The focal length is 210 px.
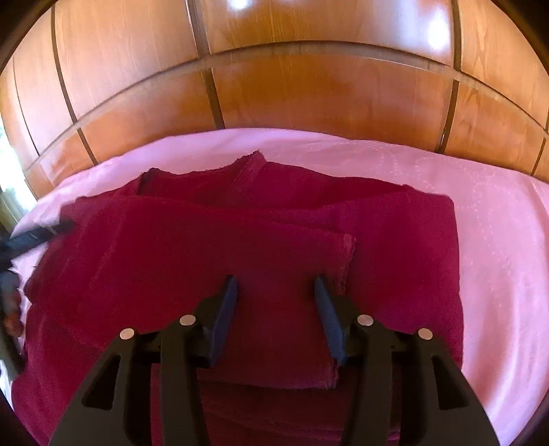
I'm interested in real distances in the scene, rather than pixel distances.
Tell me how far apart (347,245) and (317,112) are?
0.849 feet

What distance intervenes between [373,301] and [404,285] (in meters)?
0.021

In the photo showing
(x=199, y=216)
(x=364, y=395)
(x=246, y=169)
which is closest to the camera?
(x=364, y=395)

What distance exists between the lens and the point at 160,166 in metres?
0.271

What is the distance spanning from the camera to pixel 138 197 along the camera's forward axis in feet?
0.483

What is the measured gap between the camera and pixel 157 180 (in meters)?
0.205

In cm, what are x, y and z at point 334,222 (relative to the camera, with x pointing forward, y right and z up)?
(12.2, 3.7, 0.4)

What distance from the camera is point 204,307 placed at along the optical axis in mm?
81

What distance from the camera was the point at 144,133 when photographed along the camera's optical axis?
1.130ft

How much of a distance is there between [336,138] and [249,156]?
14.6 cm

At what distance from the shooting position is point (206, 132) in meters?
0.311

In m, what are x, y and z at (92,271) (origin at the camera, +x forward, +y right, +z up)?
(0.119, -0.142, -0.034)

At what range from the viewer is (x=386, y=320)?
0.088m

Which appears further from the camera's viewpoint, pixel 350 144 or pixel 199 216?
pixel 350 144

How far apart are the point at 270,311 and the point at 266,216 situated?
5.7 centimetres

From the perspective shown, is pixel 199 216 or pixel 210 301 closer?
pixel 210 301

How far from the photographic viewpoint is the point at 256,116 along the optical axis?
1.002ft
